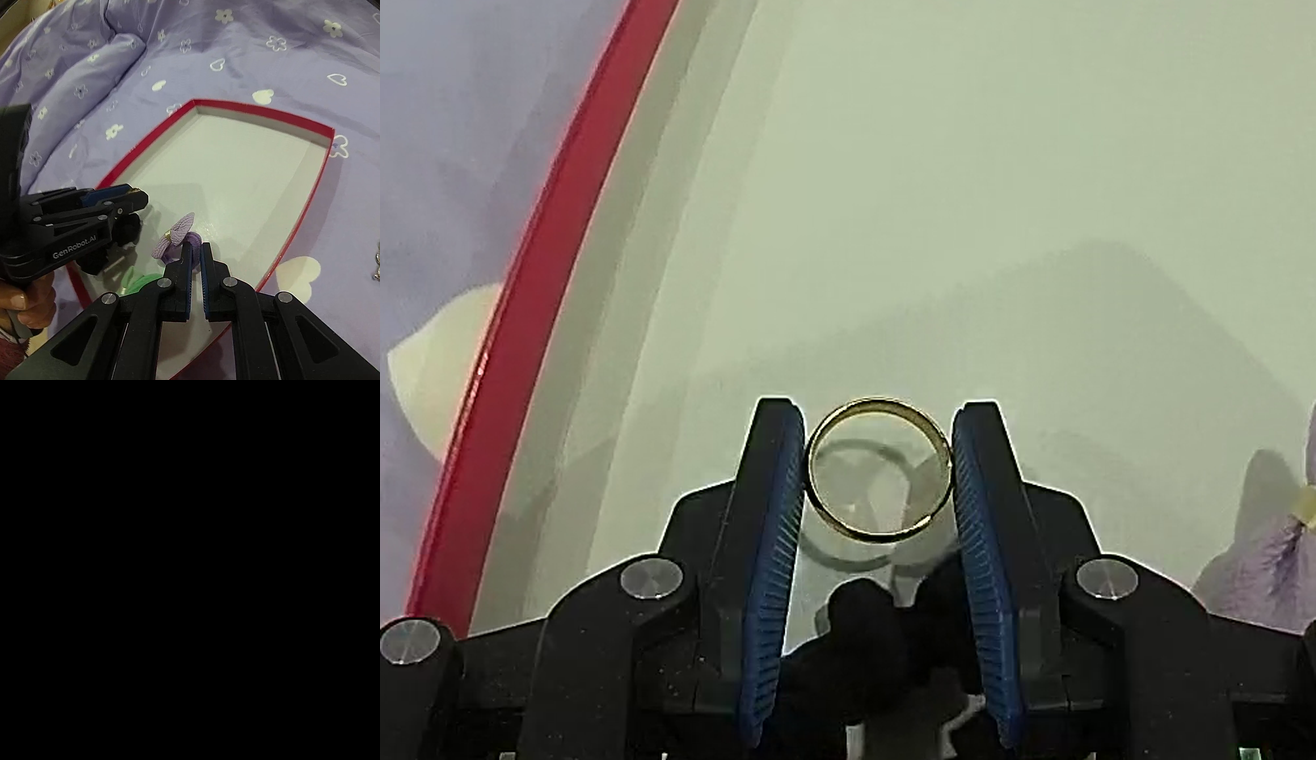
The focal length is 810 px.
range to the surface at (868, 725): 12.0 cm.
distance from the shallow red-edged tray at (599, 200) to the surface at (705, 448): 4.9 cm.
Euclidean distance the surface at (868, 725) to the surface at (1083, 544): 5.2 cm.
